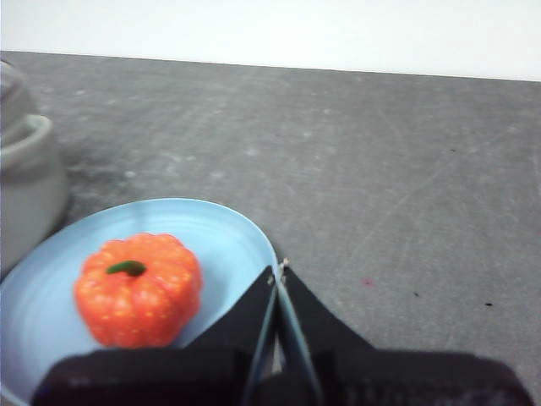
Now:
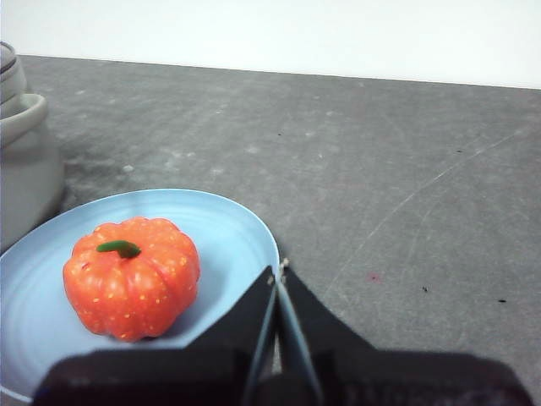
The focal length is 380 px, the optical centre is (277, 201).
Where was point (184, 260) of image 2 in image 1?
[187, 275]
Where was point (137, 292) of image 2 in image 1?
[143, 308]
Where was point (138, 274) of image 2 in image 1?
[144, 292]
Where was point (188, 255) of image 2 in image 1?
[190, 270]
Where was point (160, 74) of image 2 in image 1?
[158, 71]
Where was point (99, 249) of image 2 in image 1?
[107, 272]
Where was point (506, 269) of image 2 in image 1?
[494, 273]
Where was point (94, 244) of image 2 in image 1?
[101, 263]
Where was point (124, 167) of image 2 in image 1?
[126, 173]
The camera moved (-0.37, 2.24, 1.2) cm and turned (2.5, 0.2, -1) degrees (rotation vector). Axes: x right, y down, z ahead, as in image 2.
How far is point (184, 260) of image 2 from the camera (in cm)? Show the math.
In image 1: (187, 275)
Lens distortion: small
With the camera's turn undone = (187, 275) rotated by (-2.5, -0.2, 1) degrees = (183, 291)
Parallax in y = 291 - 260 = 31 px
Pixels from centre = 291 - 201 = 90 px
Depth = (focal length * move down - pixels from centre * move ahead) / parallax = (380 * 2.24 - 90 * 1.2) / 31 = (851.2 - 108) / 31 = 743.2 / 31 = 24.0 cm
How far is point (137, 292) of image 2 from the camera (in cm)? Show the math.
In image 1: (143, 308)
Lens distortion: small
With the camera's turn undone = (143, 308) rotated by (-2.5, -0.2, 1) degrees = (138, 324)
Parallax in y = 324 - 292 = 32 px
Pixels from centre = 324 - 201 = 123 px
Depth = (focal length * move down - pixels from centre * move ahead) / parallax = (380 * 2.24 - 123 * 1.2) / 32 = (851.2 - 147.6) / 32 = 703.6 / 32 = 22.0 cm
